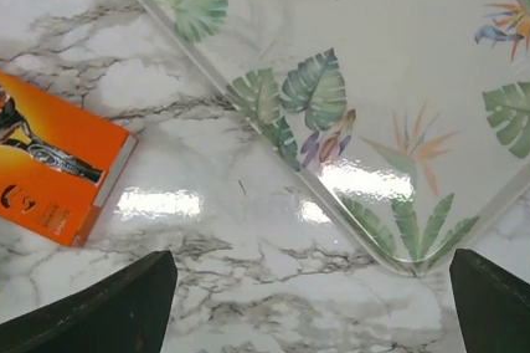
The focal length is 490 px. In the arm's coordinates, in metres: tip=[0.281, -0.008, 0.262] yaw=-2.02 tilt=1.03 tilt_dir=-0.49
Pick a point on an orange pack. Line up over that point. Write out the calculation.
Orange pack: pixel (17, 152)
Where the gripper would land: (305, 270)
Error right in the image: about -0.218 m
Error up in the image: about 0.091 m
Image right, in the arm's axes = (cos(yaw), sin(yaw)) = (cos(-2.02), sin(-2.02)) = (-0.434, -0.901)
Image up, in the arm's axes = (-sin(yaw), cos(yaw)) = (0.901, -0.434)
Move = error right * image right + error up * image up = -0.218 * (-0.434, -0.901) + 0.091 * (0.901, -0.434) = (0.177, 0.157) m
Goal = tip + move = (0.281, -0.008) + (0.177, 0.157) = (0.458, 0.149) m
Distance to move = sqrt(0.177^2 + 0.157^2) = 0.237 m
Lined up to begin with (within 0.02 m)? 0.237 >= 0.02, so no
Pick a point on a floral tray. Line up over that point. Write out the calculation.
Floral tray: pixel (408, 80)
Where the gripper would land: (305, 270)
Error right in the image: about 0.088 m
Error up in the image: about 0.158 m
Image right, in the arm's axes = (cos(yaw), sin(yaw)) = (cos(-2.02), sin(-2.02)) = (-0.434, -0.901)
Image up, in the arm's axes = (-sin(yaw), cos(yaw)) = (0.901, -0.434)
Move = error right * image right + error up * image up = 0.088 * (-0.434, -0.901) + 0.158 * (0.901, -0.434) = (0.104, -0.148) m
Goal = tip + move = (0.281, -0.008) + (0.104, -0.148) = (0.385, -0.156) m
Distance to move = sqrt(0.104^2 + (-0.148)^2) = 0.181 m
Lined up to begin with (within 0.02 m)? 0.181 >= 0.02, so no
